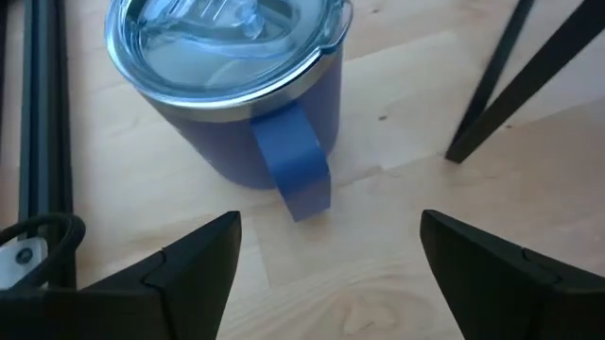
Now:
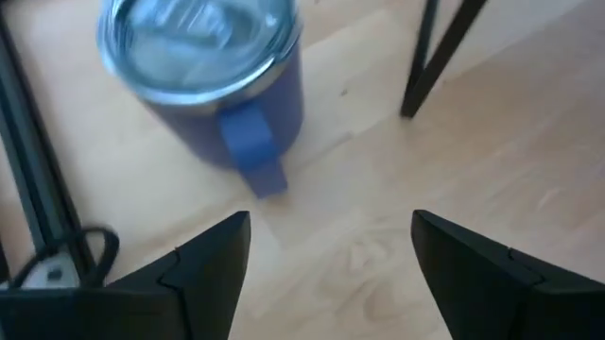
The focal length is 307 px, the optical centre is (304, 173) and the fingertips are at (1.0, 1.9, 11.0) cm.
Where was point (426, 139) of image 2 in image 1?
[473, 191]
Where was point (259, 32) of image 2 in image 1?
[299, 22]
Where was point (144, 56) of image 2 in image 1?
[159, 59]
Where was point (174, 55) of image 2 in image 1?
[195, 55]
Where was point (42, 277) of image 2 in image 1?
[10, 254]
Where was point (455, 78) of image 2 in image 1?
[523, 125]
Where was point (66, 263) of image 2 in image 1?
[39, 247]
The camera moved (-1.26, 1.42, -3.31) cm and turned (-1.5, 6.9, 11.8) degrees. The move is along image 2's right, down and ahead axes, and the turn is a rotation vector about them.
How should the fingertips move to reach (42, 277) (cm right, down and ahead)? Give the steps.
Match in image 1: (10, 254)
Lens distortion: small
Without the rotation = (10, 254) rotated by (1.5, -6.9, -11.8) degrees = (-40, 325)
Shift in x = -40 − 42 = -82 px
Pixels from centre = -40 − 304 = -344 px
Depth = (focal length × move right − pixels from centre × move ahead) ÷ shift = (307 × (-1.26) − (-344) × (-3.31)) ÷ (-82) = (-386.82 − 1138.64) ÷ (-82) = -1525.46 ÷ (-82) = 18.6 cm
Right of the camera ≈ -16.1 cm
Down from the camera ≈ 6.4 cm
From the fingertips = (right, down, depth) − fingertips = (-16.1, 6.4, 18.6) − (1.0, 1.9, 11.0) = (-17.1, 4.5, 7.6) cm
Is that point where the fingertips would close? no
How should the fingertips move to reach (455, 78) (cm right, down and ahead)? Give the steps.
Match in image 1: (523, 125)
Lens distortion: small
Without the rotation = (523, 125) rotated by (1.5, -6.9, -11.8) degrees = (459, 83)
Shift in y = 83 − 78 = 5 px, too small to triangulate
Depth by eye ≈ 26.2 cm
Right of the camera = (x − centre x) × depth ÷ focal length = (455 − 304) × 26.2 ÷ 307 = 12.9 cm
Down from the camera = (y − centre y) × depth ÷ focal length = (78 − 173) × 26.2 ÷ 307 = -8.1 cm
From the fingertips = (right, down, depth) − fingertips = (12.9, -8.1, 26.2) − (1.0, 1.9, 11.0) = (11.9, -10.0, 15.2) cm
Is that point where the fingertips would close? no
